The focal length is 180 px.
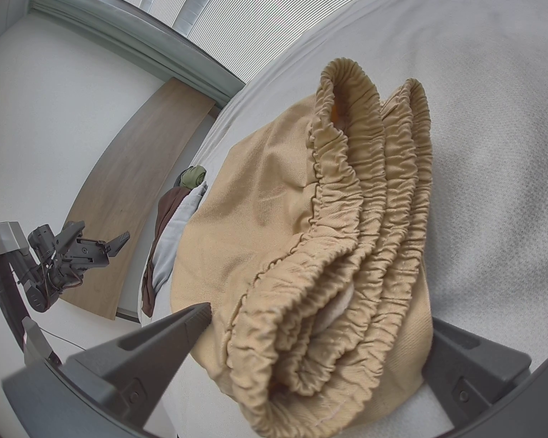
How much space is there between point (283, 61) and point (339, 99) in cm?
65.8

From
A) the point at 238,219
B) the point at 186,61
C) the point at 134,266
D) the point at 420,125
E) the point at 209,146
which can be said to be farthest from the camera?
the point at 186,61

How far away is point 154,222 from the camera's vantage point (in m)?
0.90

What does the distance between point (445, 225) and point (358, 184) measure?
4.3 cm

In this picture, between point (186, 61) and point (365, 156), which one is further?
point (186, 61)

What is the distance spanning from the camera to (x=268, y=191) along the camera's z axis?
0.14 m

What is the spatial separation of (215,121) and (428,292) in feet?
4.67

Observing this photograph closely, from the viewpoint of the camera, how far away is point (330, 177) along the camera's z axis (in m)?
0.08

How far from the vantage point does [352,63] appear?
6.3 centimetres

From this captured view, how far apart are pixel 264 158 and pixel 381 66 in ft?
0.49

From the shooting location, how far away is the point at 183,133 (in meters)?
1.07

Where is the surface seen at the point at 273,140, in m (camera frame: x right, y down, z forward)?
(-0.001, -0.062, 0.139)

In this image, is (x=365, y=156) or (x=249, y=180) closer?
(x=365, y=156)

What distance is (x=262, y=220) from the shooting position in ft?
0.46

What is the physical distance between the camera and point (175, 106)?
1.06m

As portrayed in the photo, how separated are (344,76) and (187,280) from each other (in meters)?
0.17

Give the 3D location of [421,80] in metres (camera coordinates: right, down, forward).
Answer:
(0.103, -0.101, 0.087)

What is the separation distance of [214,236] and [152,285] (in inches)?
17.15

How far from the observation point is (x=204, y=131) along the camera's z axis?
1.16 m

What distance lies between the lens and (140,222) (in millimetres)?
847

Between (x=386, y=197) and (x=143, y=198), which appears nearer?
(x=386, y=197)

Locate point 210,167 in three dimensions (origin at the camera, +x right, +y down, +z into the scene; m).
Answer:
(-0.188, -0.147, 0.520)

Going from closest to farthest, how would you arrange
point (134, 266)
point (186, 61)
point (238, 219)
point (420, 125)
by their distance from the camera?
1. point (420, 125)
2. point (238, 219)
3. point (134, 266)
4. point (186, 61)
